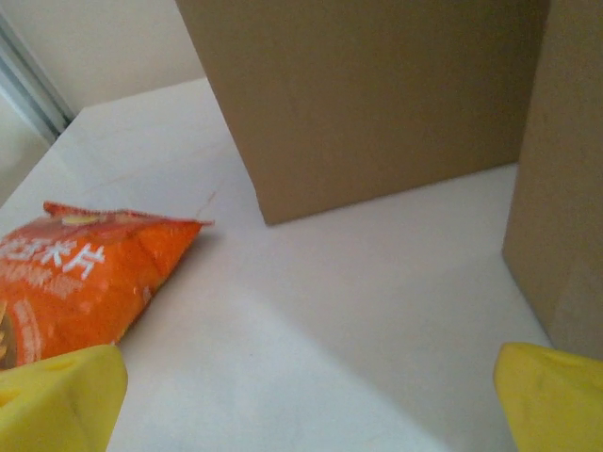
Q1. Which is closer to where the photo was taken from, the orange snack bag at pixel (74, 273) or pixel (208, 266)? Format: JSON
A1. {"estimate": "orange snack bag at pixel (74, 273)"}

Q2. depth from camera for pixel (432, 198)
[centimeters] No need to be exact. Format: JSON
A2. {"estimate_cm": 21}

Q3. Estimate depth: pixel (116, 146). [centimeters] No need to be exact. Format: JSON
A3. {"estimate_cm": 35}

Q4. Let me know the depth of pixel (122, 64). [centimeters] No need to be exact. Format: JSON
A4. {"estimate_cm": 44}

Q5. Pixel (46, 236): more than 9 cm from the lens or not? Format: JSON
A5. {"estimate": true}

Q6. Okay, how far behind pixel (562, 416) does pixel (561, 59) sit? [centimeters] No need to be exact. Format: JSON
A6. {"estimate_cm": 3}

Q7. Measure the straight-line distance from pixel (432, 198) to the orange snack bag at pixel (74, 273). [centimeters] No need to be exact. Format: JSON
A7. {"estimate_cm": 19}

